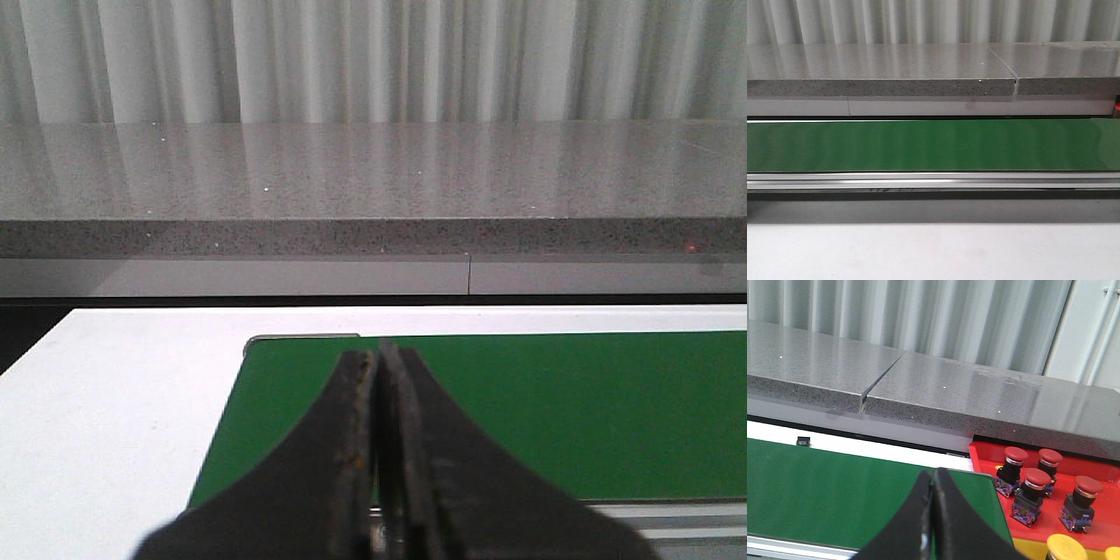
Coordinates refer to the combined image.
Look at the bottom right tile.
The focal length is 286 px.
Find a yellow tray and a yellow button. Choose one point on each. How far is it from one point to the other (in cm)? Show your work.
Yellow tray: pixel (1030, 549), depth ≈ 34.8 cm
Yellow button: pixel (1066, 543), depth ≈ 28.5 cm
Offset in the image plane ≈ 3.9 cm
Depth offset = 34.8 - 28.5 = 6.3 cm
Distance = √(offset in the image plane² + depth offset²) = √(3.9² + 6.3²) = 7.4 cm
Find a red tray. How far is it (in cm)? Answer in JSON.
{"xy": [982, 453], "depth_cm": 56.8}
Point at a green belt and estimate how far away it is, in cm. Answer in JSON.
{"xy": [834, 484], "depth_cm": 31.8}
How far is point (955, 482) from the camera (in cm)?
36.4
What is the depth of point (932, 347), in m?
1.139
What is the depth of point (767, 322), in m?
1.123
